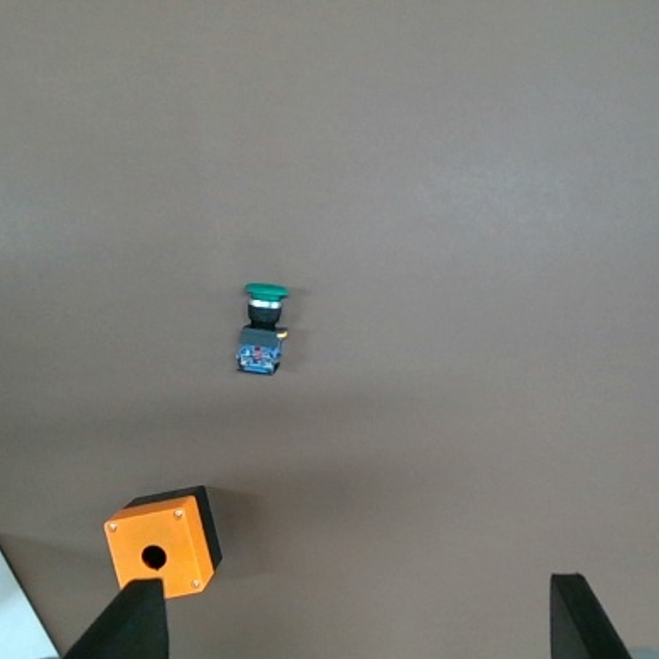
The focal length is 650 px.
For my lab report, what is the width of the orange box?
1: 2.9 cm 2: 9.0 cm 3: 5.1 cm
2

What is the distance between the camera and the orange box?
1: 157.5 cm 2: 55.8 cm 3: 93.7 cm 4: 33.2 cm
2

